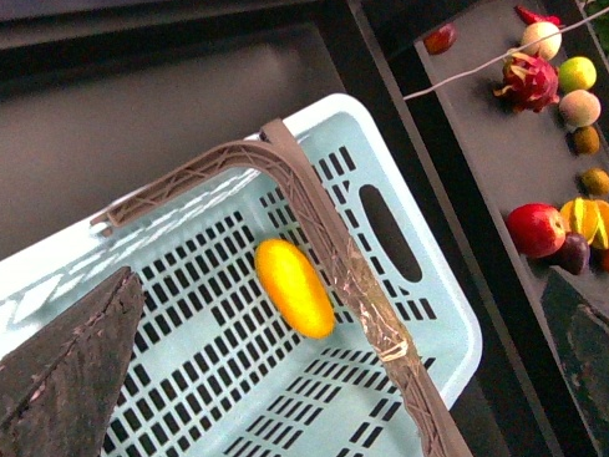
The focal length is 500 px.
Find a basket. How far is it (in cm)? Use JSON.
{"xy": [439, 319], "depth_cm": 49.6}
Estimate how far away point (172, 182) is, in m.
0.262
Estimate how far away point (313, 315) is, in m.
0.540
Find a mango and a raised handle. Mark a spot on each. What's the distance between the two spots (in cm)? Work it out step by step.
Mango: at (295, 288), depth ≈ 53.7 cm
Raised handle: at (326, 232), depth ≈ 24.4 cm
Gap across the image ≈ 8.7 cm
Depth gap = 53.7 - 24.4 = 29.3 cm
Straight-line distance = √(gap across the image² + depth gap²) = √(8.7² + 29.3²) = 30.6 cm
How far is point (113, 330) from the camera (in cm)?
8.8
